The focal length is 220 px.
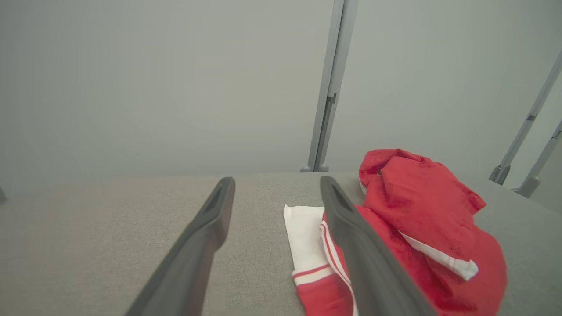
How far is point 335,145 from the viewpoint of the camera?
79.8 cm

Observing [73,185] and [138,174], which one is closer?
[73,185]

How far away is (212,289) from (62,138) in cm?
63.2

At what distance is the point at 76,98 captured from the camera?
1.705 ft

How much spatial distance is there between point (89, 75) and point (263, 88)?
0.431 metres

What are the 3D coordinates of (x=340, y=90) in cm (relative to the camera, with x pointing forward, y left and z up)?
(71.3, -20.1, 20.2)

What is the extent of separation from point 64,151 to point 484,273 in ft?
2.825

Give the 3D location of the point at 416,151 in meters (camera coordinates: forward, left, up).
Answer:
(0.878, -0.558, 0.002)

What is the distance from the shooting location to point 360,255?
0.064 m

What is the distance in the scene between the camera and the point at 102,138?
1.886 feet

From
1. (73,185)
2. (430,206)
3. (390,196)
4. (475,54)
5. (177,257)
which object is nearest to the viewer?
(177,257)

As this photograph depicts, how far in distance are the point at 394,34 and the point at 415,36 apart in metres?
0.079

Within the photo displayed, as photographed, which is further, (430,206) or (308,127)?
(308,127)

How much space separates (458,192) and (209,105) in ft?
1.899

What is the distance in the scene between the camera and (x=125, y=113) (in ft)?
1.853

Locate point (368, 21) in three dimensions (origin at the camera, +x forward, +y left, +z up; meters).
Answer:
(0.635, -0.262, 0.389)

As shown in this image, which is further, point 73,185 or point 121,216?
point 73,185

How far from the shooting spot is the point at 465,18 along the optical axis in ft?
2.247

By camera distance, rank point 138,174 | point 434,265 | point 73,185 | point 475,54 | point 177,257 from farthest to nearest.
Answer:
point 475,54 → point 138,174 → point 73,185 → point 434,265 → point 177,257

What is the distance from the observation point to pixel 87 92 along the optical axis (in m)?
0.521

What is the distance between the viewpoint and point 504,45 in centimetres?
75.2

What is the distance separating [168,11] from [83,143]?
1.353ft

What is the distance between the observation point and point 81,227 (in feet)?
0.864
